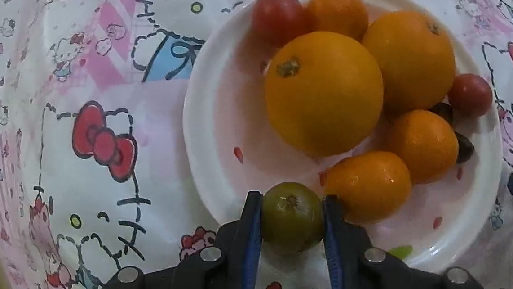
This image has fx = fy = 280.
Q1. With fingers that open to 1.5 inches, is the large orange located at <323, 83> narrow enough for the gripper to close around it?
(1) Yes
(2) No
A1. 2

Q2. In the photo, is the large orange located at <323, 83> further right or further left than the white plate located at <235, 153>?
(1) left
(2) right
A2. 2

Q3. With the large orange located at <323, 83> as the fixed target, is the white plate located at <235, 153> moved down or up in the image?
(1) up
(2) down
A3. 1

